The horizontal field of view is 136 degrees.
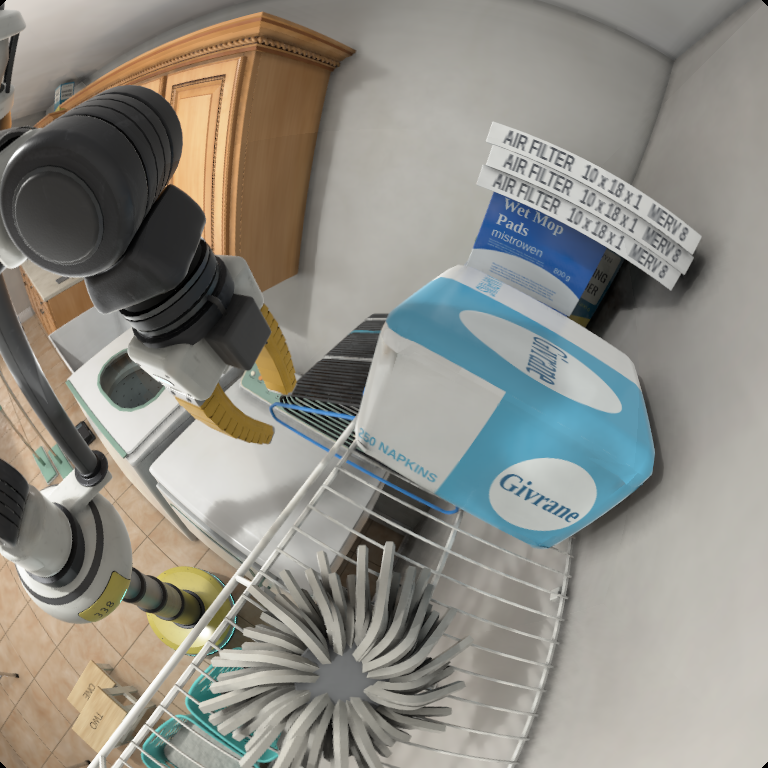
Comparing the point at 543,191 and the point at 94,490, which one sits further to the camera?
the point at 94,490

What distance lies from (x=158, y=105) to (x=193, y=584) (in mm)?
1712

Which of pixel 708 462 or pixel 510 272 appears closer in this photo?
pixel 708 462

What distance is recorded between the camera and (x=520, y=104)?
1.726 ft

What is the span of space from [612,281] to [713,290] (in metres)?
0.356

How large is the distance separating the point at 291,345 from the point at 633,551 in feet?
4.383

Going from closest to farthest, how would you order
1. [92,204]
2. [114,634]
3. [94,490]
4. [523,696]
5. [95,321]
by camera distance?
[92,204] → [523,696] → [94,490] → [114,634] → [95,321]

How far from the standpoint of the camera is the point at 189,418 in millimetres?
1134

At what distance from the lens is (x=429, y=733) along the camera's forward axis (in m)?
0.255

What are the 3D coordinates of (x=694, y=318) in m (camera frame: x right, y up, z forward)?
(0.335, 0.071, 0.231)

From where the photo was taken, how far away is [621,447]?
0.180 meters

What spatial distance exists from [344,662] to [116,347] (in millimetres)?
1675

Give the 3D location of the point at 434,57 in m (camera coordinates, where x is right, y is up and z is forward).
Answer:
(0.129, 0.833, 0.520)

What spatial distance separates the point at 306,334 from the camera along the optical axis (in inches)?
49.90

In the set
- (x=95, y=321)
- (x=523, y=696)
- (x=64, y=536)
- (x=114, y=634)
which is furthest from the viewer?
(x=95, y=321)

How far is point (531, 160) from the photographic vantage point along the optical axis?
0.247 m

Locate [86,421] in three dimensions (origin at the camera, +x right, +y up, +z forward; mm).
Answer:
(-2320, -292, 1766)

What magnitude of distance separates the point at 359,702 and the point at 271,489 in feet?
3.078

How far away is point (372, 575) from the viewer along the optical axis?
1654mm

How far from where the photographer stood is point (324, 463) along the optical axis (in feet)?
1.151

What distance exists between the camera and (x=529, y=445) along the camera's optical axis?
8.25 inches

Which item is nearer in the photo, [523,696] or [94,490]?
[523,696]

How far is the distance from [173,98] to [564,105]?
102.1cm
